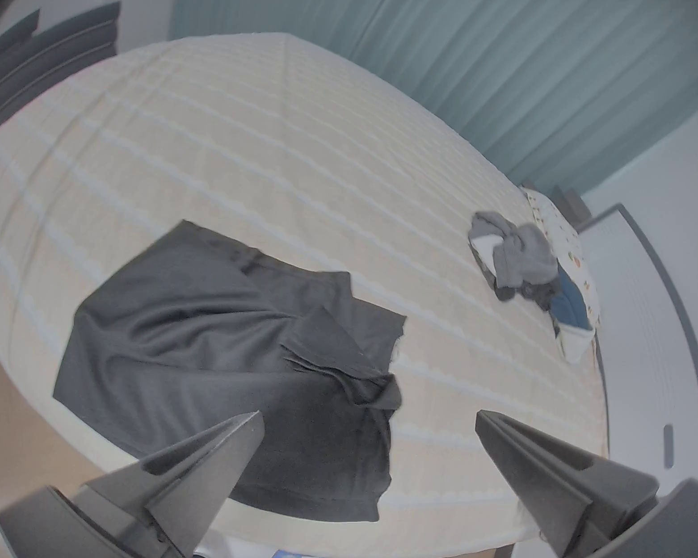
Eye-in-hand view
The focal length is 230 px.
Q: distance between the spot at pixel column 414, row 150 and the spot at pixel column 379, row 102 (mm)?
278
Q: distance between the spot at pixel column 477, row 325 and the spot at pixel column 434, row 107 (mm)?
1379
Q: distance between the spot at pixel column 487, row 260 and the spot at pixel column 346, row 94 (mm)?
611
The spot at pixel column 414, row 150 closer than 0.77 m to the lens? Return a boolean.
True
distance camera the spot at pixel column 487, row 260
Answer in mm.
412
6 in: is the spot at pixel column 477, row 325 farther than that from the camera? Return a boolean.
True
